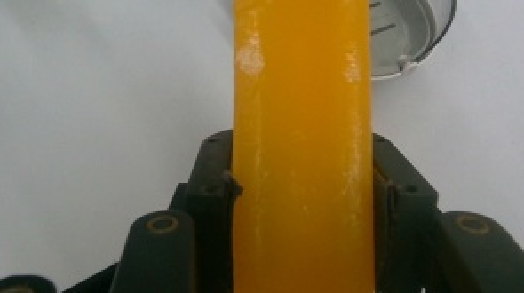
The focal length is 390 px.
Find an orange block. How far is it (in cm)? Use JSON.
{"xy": [301, 141], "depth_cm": 8.3}
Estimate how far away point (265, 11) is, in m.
0.085
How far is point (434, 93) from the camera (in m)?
0.248
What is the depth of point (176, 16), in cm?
25.4
